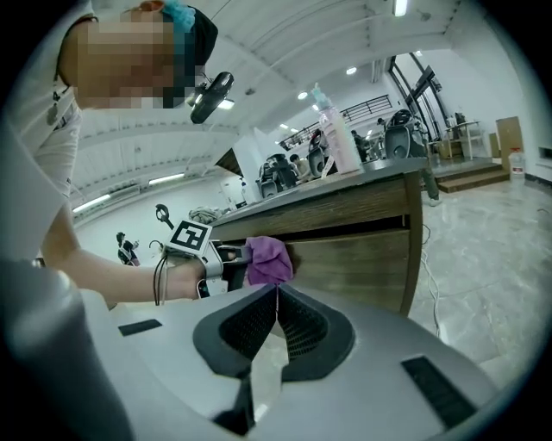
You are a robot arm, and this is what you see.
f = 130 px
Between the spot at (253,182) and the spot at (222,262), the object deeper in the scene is the spot at (253,182).
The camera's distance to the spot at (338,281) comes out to 22.6cm.
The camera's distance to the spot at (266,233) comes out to 27.2cm.
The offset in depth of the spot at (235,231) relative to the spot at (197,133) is -203.0cm.
